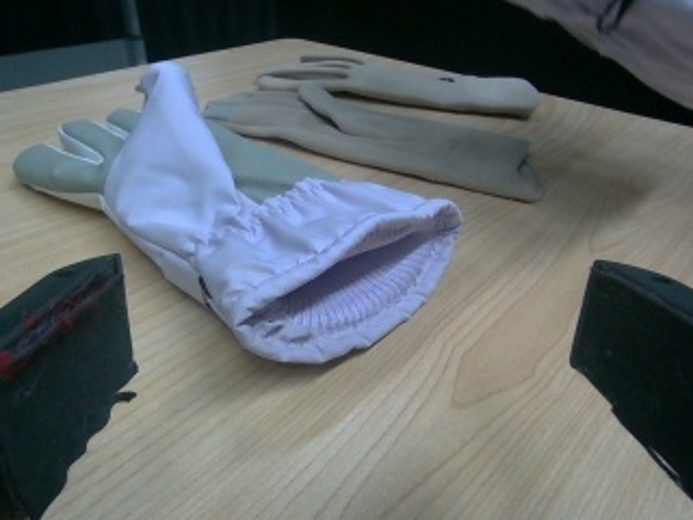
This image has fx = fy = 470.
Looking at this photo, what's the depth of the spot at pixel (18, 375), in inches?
2.3 inches, roughly.
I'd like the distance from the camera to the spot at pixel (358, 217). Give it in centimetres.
Somewhere near 17.9 centimetres.
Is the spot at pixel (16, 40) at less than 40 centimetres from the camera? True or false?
false
